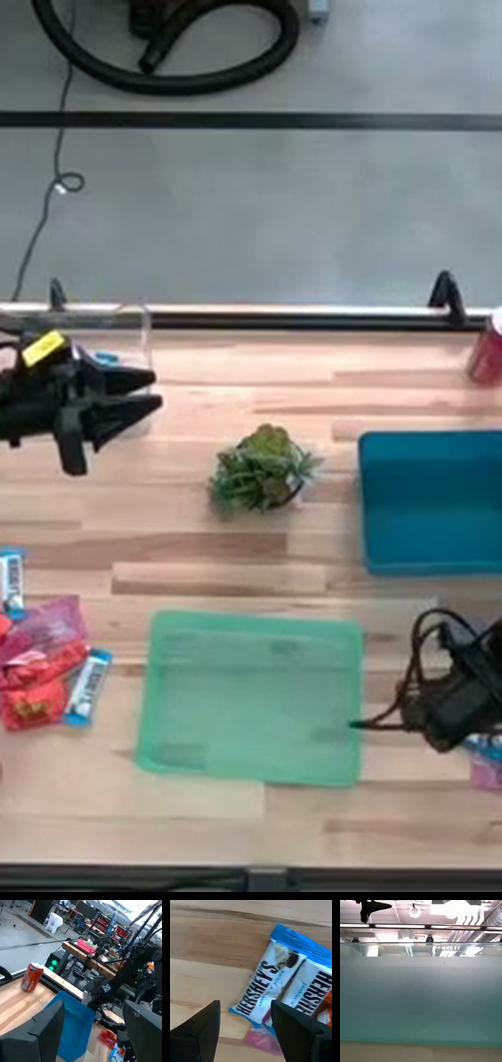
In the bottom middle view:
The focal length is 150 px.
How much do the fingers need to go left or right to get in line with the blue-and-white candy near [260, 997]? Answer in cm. right 1.3 cm
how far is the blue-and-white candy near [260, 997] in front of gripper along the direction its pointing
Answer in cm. 2.1 cm
